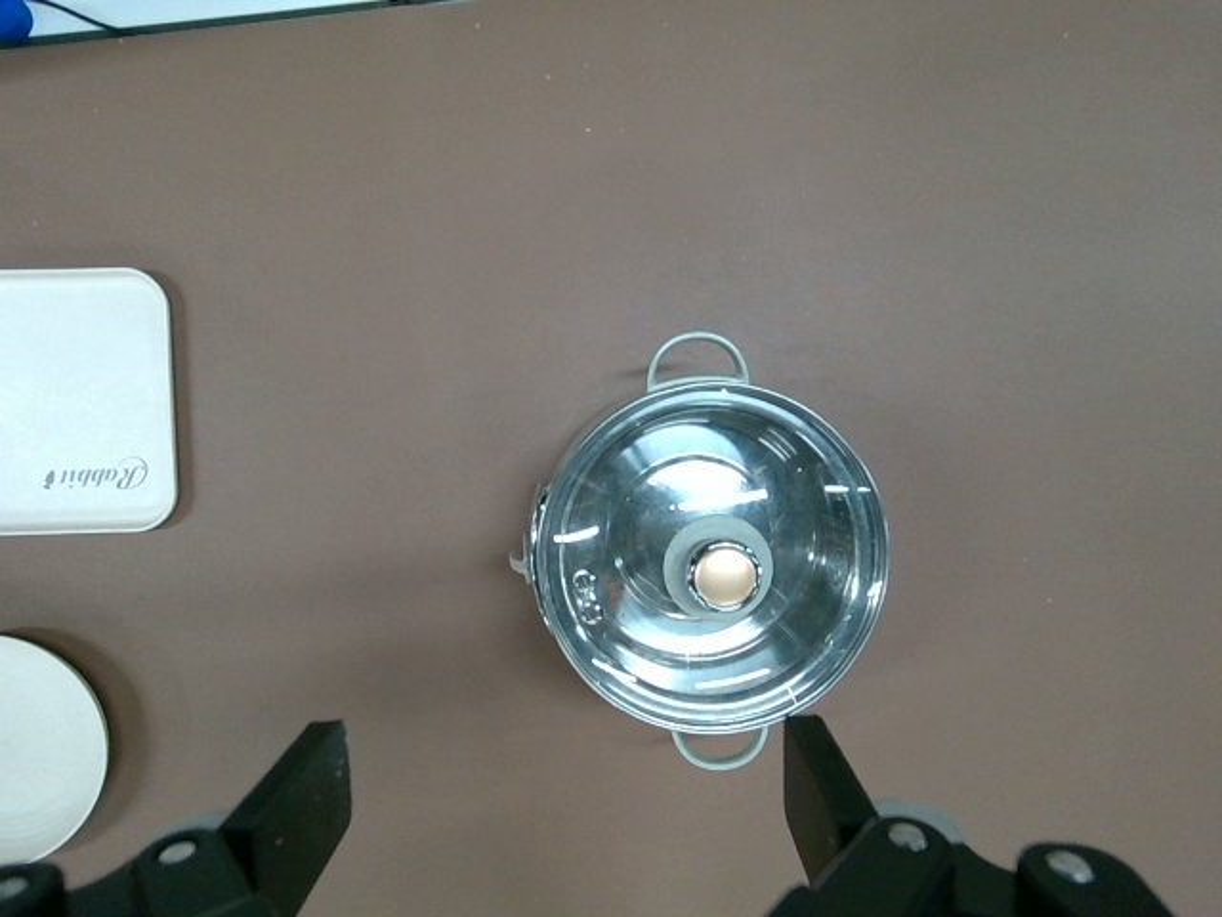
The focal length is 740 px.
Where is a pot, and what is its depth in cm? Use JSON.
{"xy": [711, 572], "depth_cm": 44.9}
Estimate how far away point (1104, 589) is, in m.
0.646
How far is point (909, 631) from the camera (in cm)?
64.4
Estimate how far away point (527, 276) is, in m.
0.624
